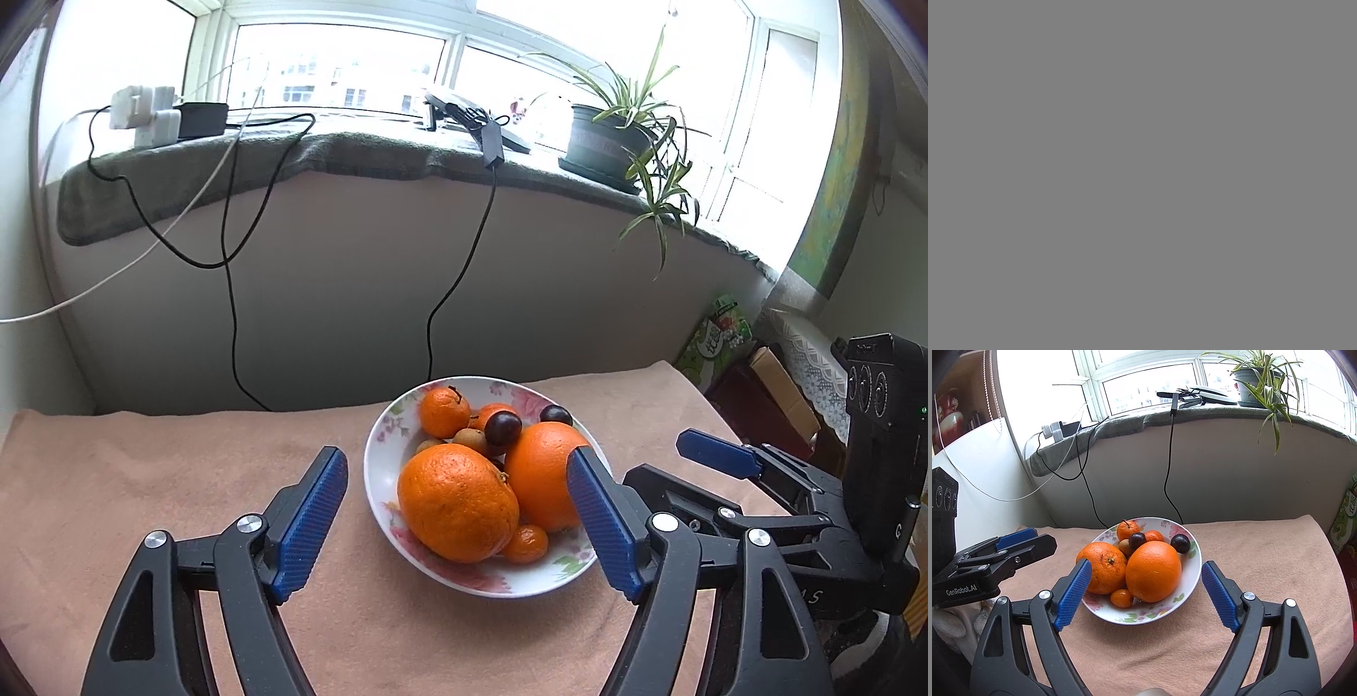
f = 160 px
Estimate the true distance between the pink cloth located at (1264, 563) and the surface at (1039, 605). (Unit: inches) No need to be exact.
10 inches

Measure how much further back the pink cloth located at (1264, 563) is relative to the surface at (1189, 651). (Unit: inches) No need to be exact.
2 inches

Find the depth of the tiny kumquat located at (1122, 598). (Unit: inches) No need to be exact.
7 inches

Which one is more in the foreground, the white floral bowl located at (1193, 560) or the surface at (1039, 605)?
the surface at (1039, 605)

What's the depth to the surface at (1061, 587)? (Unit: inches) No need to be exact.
3 inches

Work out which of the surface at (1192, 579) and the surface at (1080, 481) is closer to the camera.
the surface at (1192, 579)

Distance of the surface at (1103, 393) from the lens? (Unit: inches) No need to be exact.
35 inches

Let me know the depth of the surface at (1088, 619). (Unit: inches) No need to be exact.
7 inches

